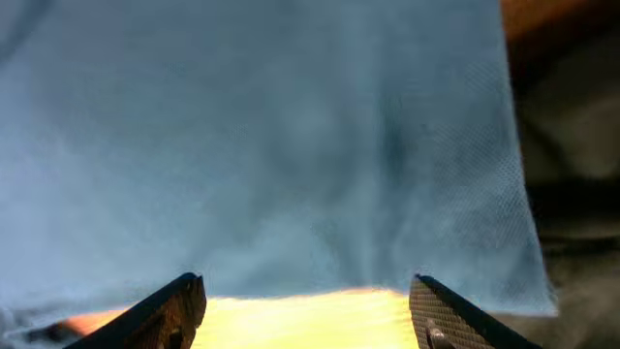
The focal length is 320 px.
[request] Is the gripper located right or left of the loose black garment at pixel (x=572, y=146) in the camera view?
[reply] Left.
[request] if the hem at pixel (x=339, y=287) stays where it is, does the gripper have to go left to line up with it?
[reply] No.
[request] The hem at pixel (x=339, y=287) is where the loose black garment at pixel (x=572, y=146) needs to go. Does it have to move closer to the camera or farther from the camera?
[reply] Farther.
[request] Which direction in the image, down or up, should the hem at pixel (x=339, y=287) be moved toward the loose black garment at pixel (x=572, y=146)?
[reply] Up.
